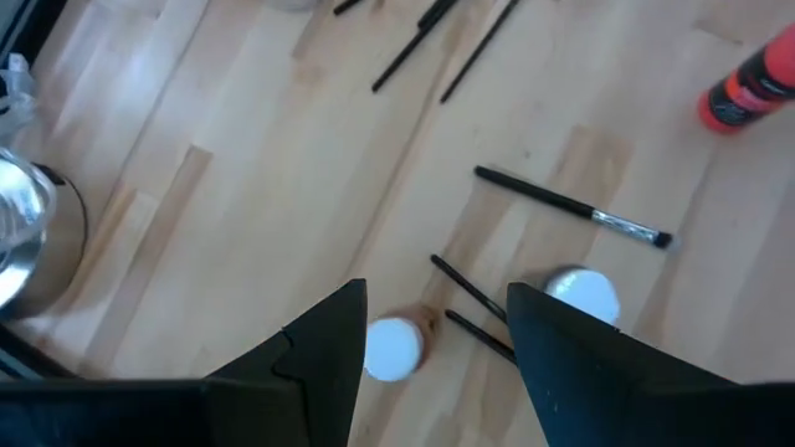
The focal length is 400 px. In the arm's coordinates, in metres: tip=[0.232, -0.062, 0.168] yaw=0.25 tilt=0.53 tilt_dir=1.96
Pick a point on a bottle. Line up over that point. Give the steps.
Bottle: at (754, 91)
Going straight down, the gripper lands at: (437, 298)
Error right in the picture ≈ 0.177 m
Error up in the picture ≈ 0.112 m
Picture right, in the arm's axes = (cos(yaw), sin(yaw)) = (cos(0.25), sin(0.25)) = (0.969, 0.247)
Picture up, in the arm's axes = (-sin(yaw), cos(yaw)) = (-0.247, 0.969)
Move = error right · picture right + error up · picture up = 0.177 · (0.969, 0.247) + 0.112 · (-0.247, 0.969) = (0.144, 0.152) m
Goal = tip + move = (0.232, -0.062) + (0.144, 0.152) = (0.376, 0.090) m
Distance to move = √(0.144² + 0.152²) = 0.209 m
Lined up to begin with (within 0.02 m)? 0.209 ≥ 0.02, so no
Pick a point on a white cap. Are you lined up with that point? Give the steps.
White cap: at (393, 349)
Going straight down, the gripper lands at: (437, 298)
Error right in the picture ≈ -0.020 m
Error up in the picture ≈ -0.022 m
Picture right, in the arm's axes = (cos(yaw), sin(yaw)) = (cos(0.25), sin(0.25)) = (0.969, 0.247)
Picture up, in the arm's axes = (-sin(yaw), cos(yaw)) = (-0.247, 0.969)
Move = error right · picture right + error up · picture up = -0.020 · (0.969, 0.247) + (-0.022) · (-0.247, 0.969) = (-0.014, -0.026) m
Goal = tip + move = (0.232, -0.062) + (-0.014, -0.026) = (0.218, -0.088) m
Distance to move = √((-0.014)² + (-0.026)²) = 0.030 m
Lined up (within 0.02 m)? 0.030 ≥ 0.02, so no
